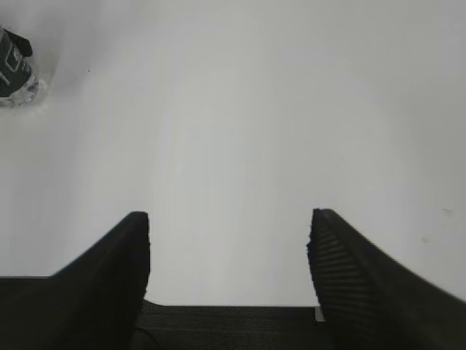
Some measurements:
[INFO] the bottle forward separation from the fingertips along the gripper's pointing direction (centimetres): 29.3
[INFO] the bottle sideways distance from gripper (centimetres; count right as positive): -22.1
